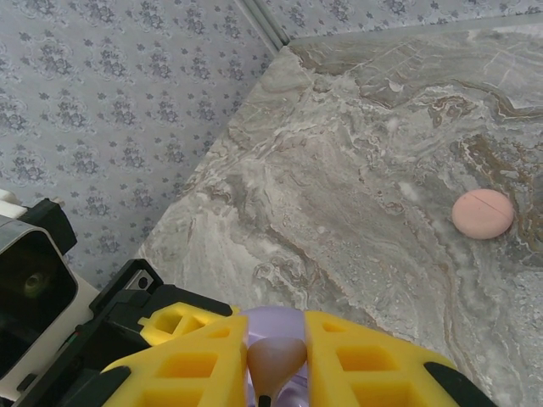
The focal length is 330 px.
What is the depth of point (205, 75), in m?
0.704
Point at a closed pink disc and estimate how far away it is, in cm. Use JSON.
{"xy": [482, 214], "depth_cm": 30.1}
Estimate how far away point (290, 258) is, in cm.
43.0
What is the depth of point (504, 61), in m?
0.392
